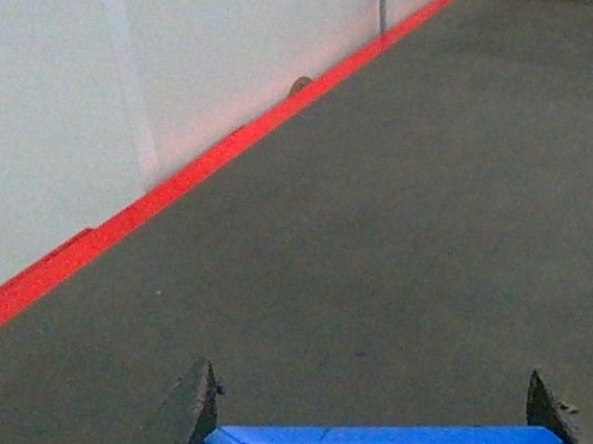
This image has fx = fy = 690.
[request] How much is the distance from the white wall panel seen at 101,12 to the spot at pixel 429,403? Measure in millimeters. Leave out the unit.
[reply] 487
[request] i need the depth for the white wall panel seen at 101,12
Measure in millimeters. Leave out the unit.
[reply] 674
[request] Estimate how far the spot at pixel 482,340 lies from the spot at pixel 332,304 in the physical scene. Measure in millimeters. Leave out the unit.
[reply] 119
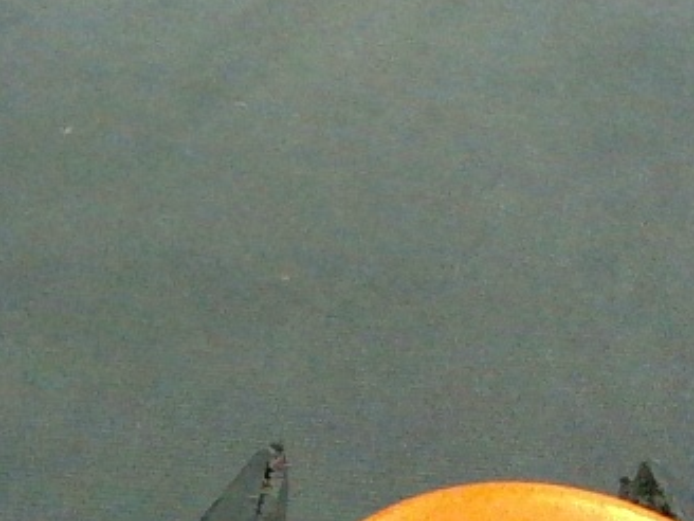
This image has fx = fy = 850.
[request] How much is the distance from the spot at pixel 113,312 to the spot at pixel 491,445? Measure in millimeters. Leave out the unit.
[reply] 184
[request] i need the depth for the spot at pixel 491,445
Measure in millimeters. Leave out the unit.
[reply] 336
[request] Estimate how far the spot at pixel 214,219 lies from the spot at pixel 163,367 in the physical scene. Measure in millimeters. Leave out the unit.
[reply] 97
